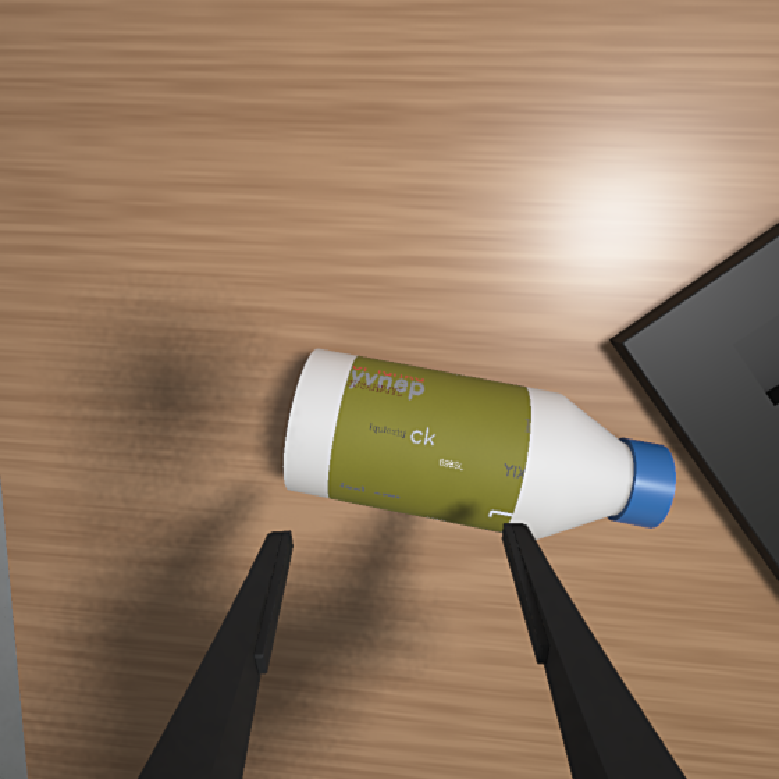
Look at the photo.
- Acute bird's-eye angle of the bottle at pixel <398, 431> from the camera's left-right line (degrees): 10
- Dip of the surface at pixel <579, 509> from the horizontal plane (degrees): 33
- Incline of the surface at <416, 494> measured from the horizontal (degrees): 25
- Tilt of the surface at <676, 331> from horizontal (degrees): 0
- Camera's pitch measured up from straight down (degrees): 11
